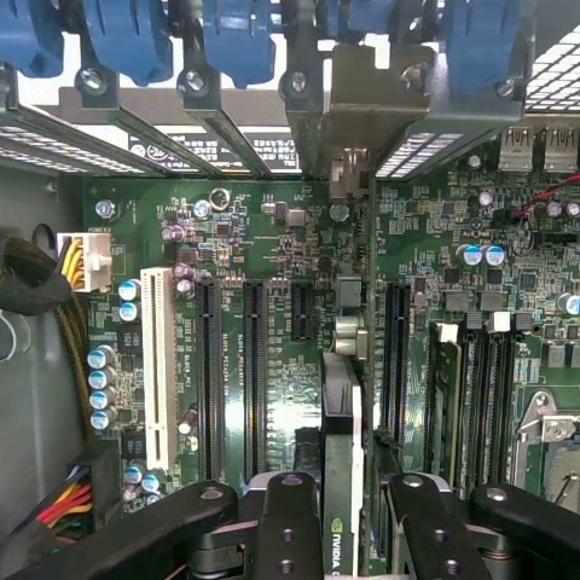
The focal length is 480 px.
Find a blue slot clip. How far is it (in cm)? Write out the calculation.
Location: (232, 36)
Edge pixels: (204, 44), (273, 44)
Size in the image = 273 - 204 = 69 px
Actual size ≈ 1.2 cm
Depth = focal length * actual size / size in the image = 480 * 1.2 / 69 = 8.3 cm
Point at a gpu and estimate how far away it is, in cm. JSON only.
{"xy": [341, 459], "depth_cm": 12.3}
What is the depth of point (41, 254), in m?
0.17
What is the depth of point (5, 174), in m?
0.16
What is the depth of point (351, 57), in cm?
9.2
